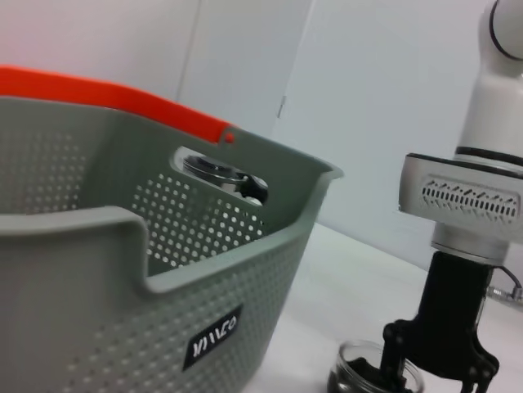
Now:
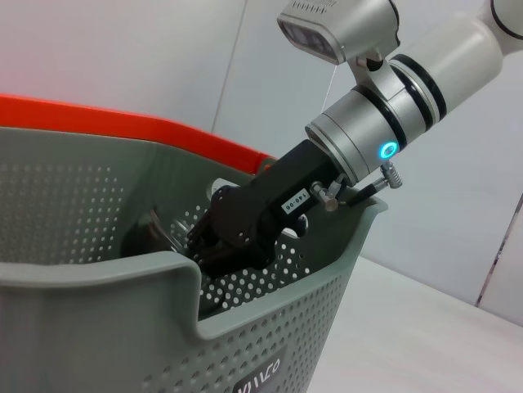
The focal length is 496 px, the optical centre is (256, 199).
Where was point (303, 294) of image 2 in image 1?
[256, 254]
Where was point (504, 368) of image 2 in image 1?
hidden
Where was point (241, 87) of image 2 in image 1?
[206, 55]
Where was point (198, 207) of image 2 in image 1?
[161, 175]
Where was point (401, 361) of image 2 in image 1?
[360, 322]
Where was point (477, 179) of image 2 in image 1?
[438, 150]
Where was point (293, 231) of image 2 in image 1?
[255, 198]
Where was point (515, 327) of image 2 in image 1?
hidden
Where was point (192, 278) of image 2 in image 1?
[139, 234]
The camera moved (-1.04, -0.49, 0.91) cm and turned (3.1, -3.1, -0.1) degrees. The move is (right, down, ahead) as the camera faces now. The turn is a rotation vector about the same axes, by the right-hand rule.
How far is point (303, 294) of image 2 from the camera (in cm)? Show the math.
In image 1: (256, 254)
Lens distortion: small
With the camera's turn undone = (256, 254) rotated by (-3.1, 3.1, 0.1) degrees = (283, 281)
Shift in x = 283 - 303 = -20 px
Pixels from centre = 283 - 256 = 27 px
Depth = (focal length · move right - pixels from centre · move ahead) / shift = (496 · (-1.04) - 27 · 0.91) / (-20) = (-515.84 - 24.57) / (-20) = -540.41 / (-20) = 27.0 cm
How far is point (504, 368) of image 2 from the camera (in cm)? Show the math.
In image 1: hidden, so can't triangulate
Depth ≈ 65.1 cm
